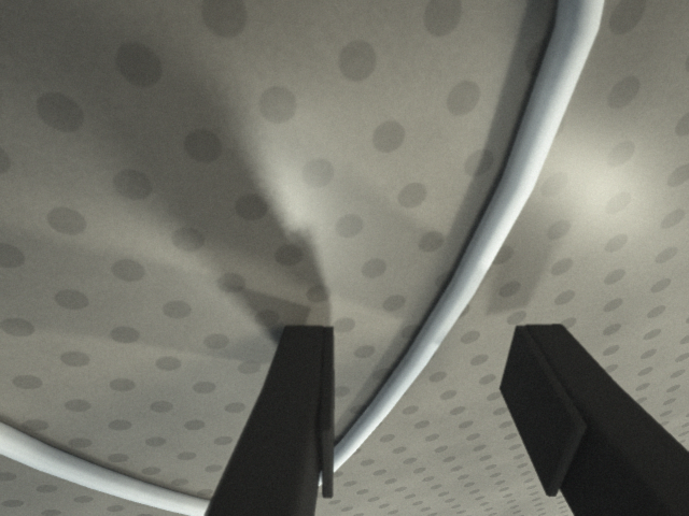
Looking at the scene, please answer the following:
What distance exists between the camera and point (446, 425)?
5.63 inches

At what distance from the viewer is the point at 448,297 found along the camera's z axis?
0.091 meters

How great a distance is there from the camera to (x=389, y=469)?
6.30 inches

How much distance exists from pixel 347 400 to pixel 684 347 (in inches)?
4.59

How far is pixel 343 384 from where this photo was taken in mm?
113

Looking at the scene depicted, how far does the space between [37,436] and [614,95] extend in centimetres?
14.7

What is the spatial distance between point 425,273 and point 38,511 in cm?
14.3

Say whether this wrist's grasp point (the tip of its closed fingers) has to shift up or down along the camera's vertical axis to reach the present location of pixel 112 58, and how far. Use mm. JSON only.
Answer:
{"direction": "up", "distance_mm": 49}

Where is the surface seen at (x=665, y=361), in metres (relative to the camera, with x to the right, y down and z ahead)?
(0.113, 0.036, 0.143)

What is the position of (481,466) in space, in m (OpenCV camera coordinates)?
(0.060, 0.091, 0.177)

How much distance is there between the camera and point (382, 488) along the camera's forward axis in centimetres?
17.3

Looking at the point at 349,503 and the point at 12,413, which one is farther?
the point at 349,503

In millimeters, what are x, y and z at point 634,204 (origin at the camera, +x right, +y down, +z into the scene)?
(63, -12, 88)

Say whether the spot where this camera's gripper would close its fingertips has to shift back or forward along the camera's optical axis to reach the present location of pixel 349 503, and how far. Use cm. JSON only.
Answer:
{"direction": "forward", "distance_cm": 8.3}

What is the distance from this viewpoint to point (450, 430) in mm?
147

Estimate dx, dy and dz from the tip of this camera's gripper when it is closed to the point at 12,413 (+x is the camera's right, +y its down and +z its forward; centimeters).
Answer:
(-9.5, 1.3, 0.0)

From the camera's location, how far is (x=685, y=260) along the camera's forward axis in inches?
4.13

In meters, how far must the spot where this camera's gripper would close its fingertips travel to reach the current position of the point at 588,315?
0.054

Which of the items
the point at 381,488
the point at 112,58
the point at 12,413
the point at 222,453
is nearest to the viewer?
the point at 112,58

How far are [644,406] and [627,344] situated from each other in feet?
0.201

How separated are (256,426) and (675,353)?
0.148 metres

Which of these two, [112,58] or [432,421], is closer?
[112,58]

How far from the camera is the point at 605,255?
9.7cm

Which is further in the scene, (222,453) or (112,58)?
(222,453)

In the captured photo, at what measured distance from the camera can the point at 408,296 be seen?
9.4 cm

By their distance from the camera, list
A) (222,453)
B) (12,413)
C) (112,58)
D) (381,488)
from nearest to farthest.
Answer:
1. (112,58)
2. (12,413)
3. (222,453)
4. (381,488)

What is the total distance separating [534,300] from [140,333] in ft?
0.307
